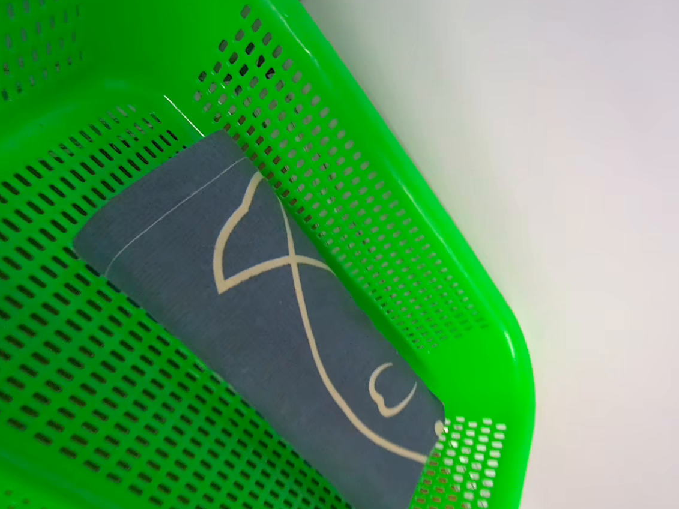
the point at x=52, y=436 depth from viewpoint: 223 mm
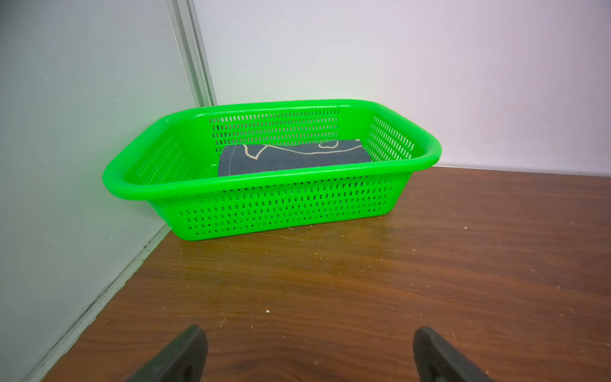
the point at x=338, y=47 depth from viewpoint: 393 mm
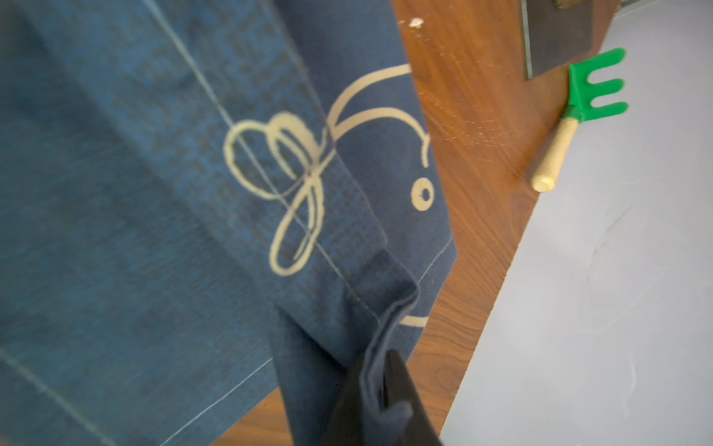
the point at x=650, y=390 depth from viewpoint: 223 mm
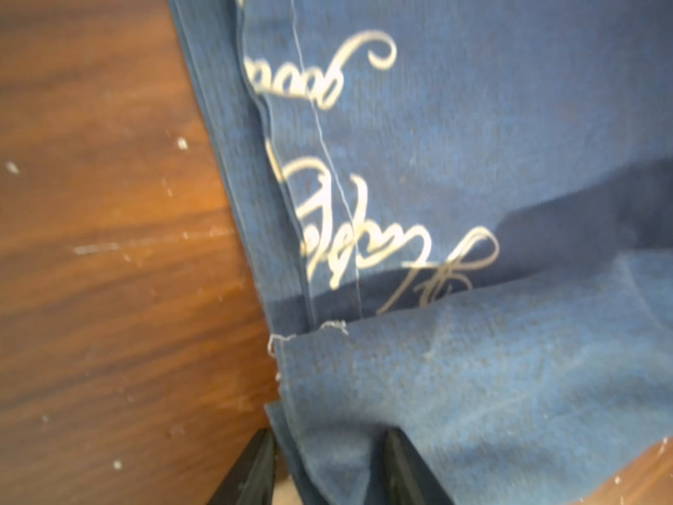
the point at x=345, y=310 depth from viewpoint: 99 mm
